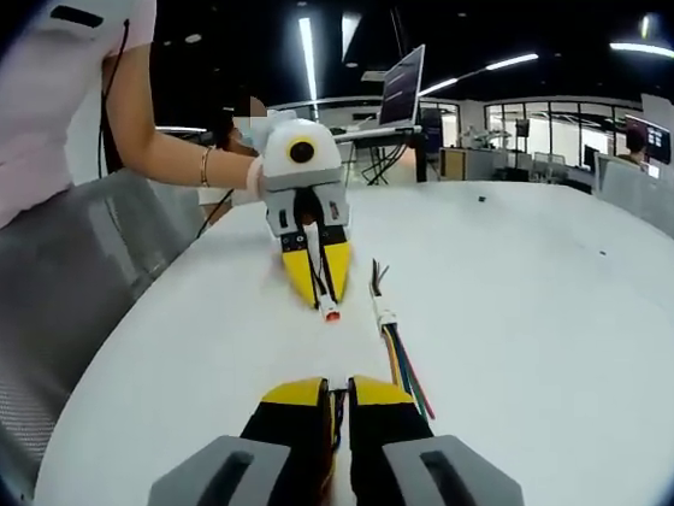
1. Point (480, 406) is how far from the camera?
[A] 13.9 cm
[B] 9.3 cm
B
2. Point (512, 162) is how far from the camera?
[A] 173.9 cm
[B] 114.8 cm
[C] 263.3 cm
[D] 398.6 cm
D
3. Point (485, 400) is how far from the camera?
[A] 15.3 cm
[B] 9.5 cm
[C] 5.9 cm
B
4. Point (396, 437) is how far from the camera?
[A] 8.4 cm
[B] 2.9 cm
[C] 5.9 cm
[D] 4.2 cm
C
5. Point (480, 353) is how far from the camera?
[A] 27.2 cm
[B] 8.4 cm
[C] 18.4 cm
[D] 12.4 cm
D
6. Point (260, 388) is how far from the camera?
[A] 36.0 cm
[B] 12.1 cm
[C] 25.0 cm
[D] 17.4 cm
B
